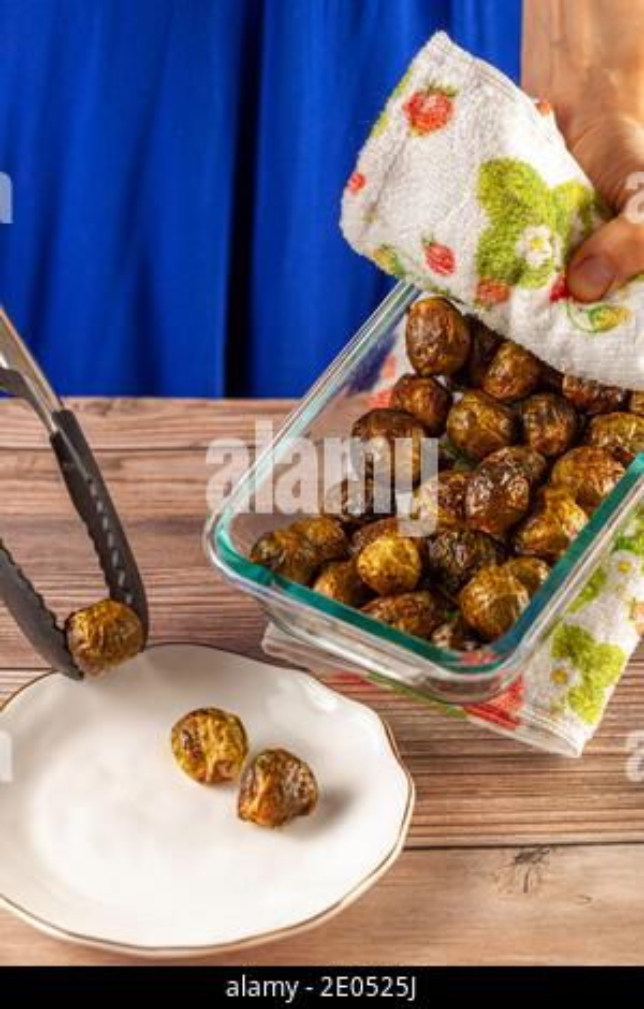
Operator: Is it more than 2 m from the camera to the roasted brussels sprout @ (503, 488)? Return a boolean.
Robot: False
Operator: depth from camera for the spot at (632, 52)
Robot: Its depth is about 0.993 m.
Operator: what is distance of the spot at (179, 24) to the camera
Robot: Roughly 1.111 m.
Operator: Quick one: depth of the spot at (632, 780)?
Robot: Depth: 0.866 m.
Operator: how far is it the roasted brussels sprout @ (503, 488) to the spot at (627, 157)
Robot: About 0.147 m, straight-line.
Operator: Is the spot at (627, 157) nearer than 0.5 m to the camera or not? Return a boolean.
Robot: False
